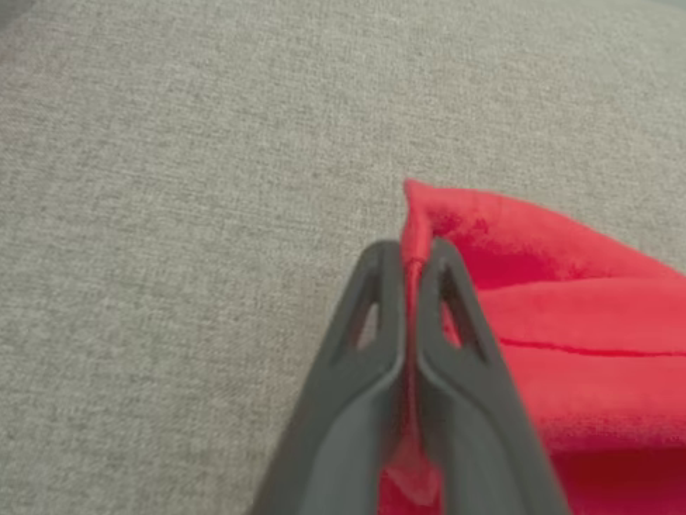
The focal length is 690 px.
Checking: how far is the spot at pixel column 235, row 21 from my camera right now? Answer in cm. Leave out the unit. 23.6
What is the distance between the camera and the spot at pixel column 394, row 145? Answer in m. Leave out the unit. 0.210
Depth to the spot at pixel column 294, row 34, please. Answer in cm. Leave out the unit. 23.9
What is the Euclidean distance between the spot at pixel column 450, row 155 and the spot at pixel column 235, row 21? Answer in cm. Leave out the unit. 9.0
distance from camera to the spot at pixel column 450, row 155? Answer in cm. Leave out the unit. 21.2
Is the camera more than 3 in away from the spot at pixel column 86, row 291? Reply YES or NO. YES.
